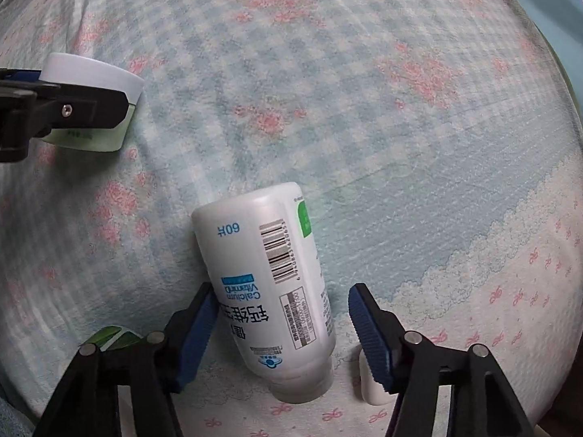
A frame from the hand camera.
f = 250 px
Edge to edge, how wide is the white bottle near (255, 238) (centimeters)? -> A grasp on the white bottle near (255, 238) requires a jaw opening of about 4.4 centimeters.
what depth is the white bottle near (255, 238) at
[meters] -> The distance from the camera to the white bottle near (255, 238) is 0.085 meters.
